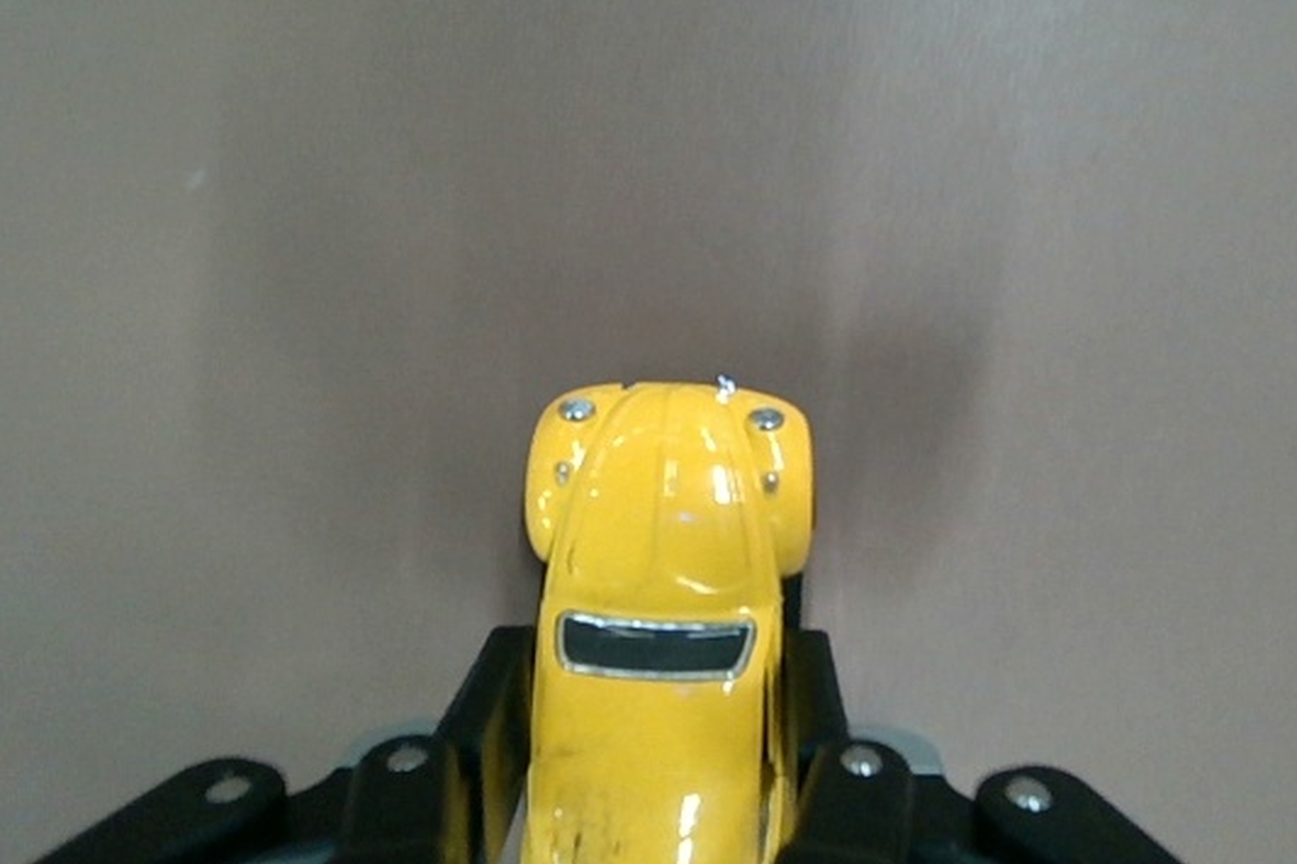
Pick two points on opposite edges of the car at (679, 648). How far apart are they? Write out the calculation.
True size ≈ 3.6 cm
Edge pixels: (535, 646), (779, 651)
Apparent size = √((779 - 535)² + (651 - 646)²) = 244 px
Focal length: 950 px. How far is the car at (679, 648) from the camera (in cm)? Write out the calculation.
Depth = focal length · true size / apparent size = 950 · 3.6 / 244 = 14.0 cm
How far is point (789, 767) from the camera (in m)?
0.129
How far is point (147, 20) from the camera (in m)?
0.170
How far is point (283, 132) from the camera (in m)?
0.170
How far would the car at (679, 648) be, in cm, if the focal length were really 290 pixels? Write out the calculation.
Depth = focal length · true size / apparent size = 290 · 3.6 / 244 = 4.3 cm
